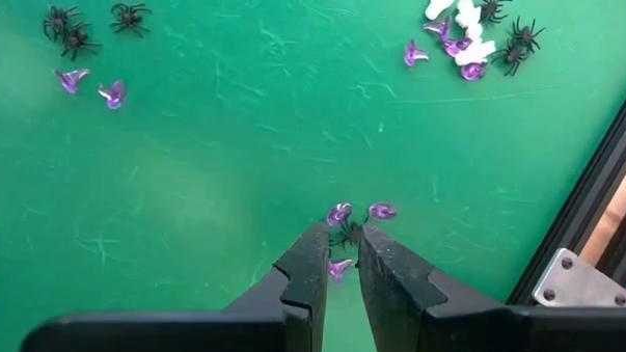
If the camera image were flipped horizontally, on which side of the small black trinket at (x=348, y=234) would the black rail at (x=600, y=197) appear, left or right?
left

If the black rail at (x=600, y=197) is pushed straight away from the small black trinket at (x=348, y=234), which way does the black rail at (x=600, y=197) slide in the image, right or left?
right

